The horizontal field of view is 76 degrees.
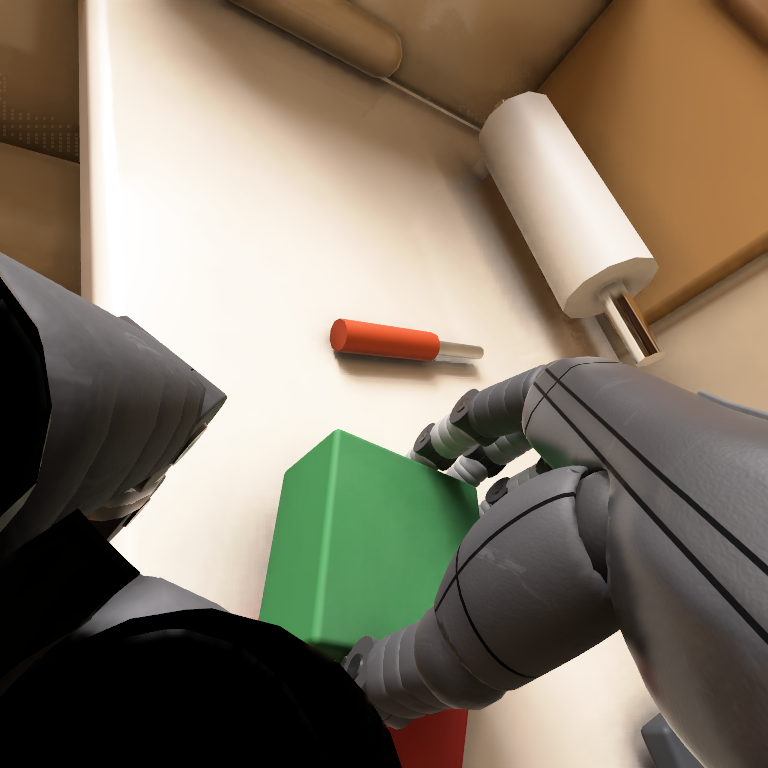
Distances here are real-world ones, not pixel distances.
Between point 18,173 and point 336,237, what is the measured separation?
0.27m

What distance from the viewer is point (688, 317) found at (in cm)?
38.6

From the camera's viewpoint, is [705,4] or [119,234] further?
[705,4]

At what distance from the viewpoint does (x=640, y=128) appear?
414 mm

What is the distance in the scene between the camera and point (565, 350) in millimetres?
380

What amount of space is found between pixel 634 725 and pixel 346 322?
9.00 inches

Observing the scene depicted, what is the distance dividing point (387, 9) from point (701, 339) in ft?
1.20

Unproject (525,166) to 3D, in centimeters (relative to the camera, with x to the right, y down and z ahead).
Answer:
(11.0, -16.9, 38.0)

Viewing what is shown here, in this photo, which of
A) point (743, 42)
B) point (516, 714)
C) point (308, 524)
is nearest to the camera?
point (308, 524)

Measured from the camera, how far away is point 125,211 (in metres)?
0.21

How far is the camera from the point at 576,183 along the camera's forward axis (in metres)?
0.36

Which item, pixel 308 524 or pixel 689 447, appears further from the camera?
pixel 308 524

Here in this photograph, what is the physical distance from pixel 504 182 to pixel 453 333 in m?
0.17

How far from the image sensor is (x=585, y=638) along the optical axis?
0.07 meters

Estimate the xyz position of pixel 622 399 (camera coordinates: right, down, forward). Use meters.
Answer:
(0.040, 0.003, 0.082)

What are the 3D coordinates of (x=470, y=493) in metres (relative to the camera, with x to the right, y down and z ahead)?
(0.030, 0.038, 0.169)

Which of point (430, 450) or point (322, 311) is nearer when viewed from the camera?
point (430, 450)

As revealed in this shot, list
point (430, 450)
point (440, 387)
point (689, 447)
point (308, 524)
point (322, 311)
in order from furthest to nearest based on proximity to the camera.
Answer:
point (440, 387) > point (322, 311) > point (430, 450) > point (308, 524) > point (689, 447)

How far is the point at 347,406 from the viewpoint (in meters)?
0.23

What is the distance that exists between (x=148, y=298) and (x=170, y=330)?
16mm

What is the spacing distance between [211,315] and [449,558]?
0.454 ft

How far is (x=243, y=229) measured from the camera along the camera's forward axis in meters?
0.25

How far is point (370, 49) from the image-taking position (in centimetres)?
40.7
